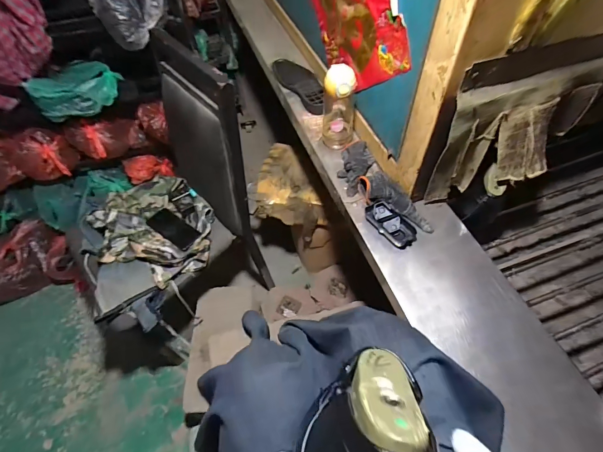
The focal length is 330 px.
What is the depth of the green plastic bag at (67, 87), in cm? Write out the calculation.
Endpoints: (37, 107), (120, 74)
Physical span ≈ 30.4 cm
Span in pixels = √((120 − 37)² + (107 − 74)²) = 89 px
Depth = focal length × physical span ÷ span in pixels = 330 × 30.4 ÷ 89 = 112.7 cm
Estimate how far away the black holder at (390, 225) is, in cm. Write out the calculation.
Endpoints: (367, 205), (412, 242)
Physical span ≈ 12.2 cm
Span in pixels = √((412 − 367)² + (242 − 205)²) = 58 px
Depth = focal length × physical span ÷ span in pixels = 330 × 12.2 ÷ 58 = 69.4 cm
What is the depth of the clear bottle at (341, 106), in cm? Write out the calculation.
Endpoints: (340, 63), (337, 149)
Physical span ≈ 20.5 cm
Span in pixels = √((340 − 337)² + (149 − 63)²) = 86 px
Depth = focal length × physical span ÷ span in pixels = 330 × 20.5 ÷ 86 = 78.7 cm
